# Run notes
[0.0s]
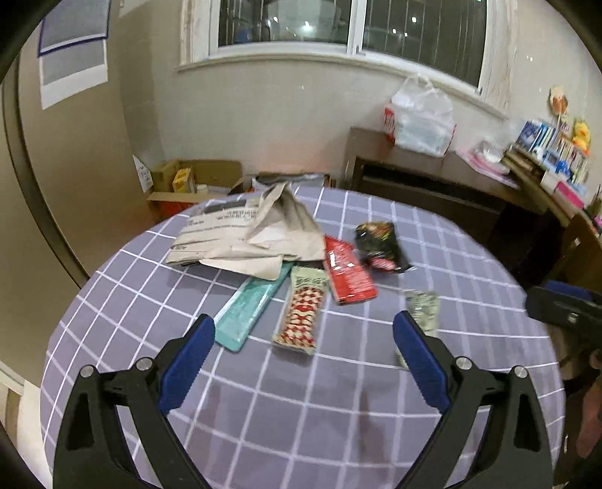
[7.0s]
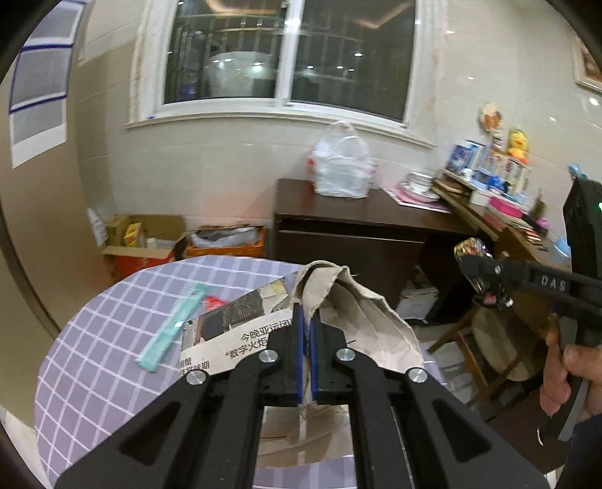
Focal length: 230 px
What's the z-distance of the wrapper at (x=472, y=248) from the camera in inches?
approximately 7.1 inches
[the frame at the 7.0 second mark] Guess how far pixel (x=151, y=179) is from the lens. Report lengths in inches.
approximately 39.6 inches
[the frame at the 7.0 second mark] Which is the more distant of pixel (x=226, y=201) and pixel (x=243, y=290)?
pixel (x=226, y=201)
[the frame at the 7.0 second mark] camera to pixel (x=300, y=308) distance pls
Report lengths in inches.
approximately 4.4 inches
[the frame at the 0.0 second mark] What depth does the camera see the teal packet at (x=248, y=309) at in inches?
approximately 6.8 inches
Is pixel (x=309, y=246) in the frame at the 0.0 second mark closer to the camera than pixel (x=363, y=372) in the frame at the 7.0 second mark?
nope
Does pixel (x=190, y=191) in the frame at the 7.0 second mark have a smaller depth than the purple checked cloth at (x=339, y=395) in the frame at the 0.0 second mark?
nope
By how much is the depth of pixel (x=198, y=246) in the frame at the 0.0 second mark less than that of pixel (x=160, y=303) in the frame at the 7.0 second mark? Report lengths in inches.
4.0 inches
